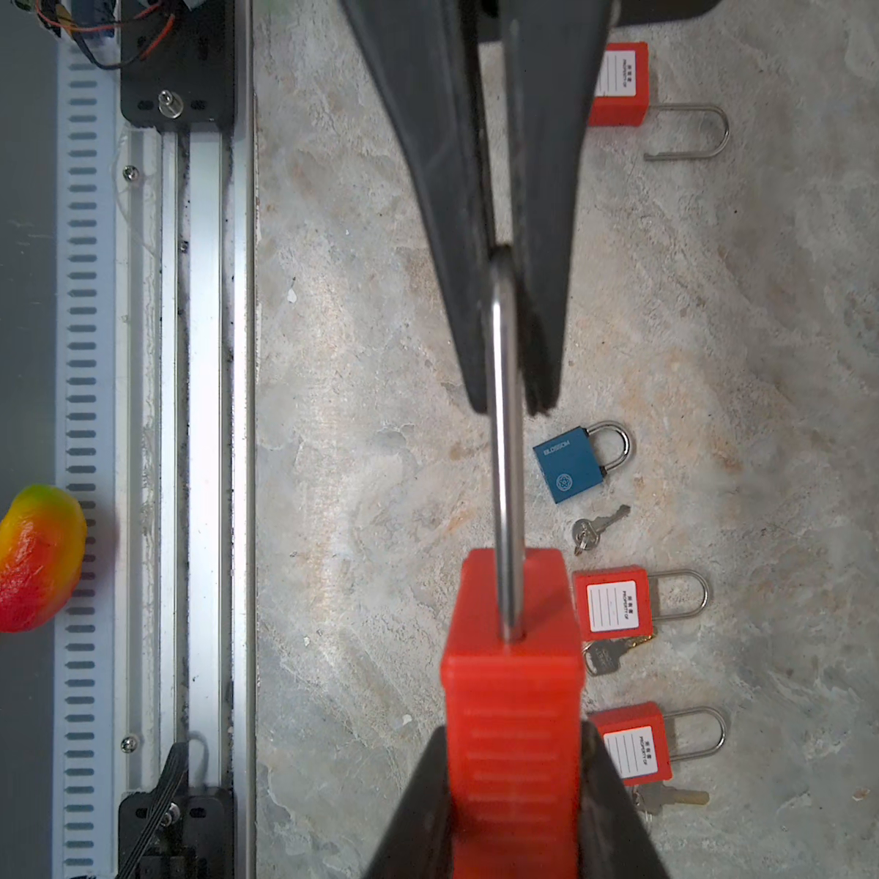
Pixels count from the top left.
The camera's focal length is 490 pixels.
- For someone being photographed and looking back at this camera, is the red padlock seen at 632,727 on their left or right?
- Left.
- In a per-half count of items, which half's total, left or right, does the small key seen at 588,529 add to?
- Right.
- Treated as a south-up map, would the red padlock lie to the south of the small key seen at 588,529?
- No.
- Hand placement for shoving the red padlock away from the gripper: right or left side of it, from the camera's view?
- Left.
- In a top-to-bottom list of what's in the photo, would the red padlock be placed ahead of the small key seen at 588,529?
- No.
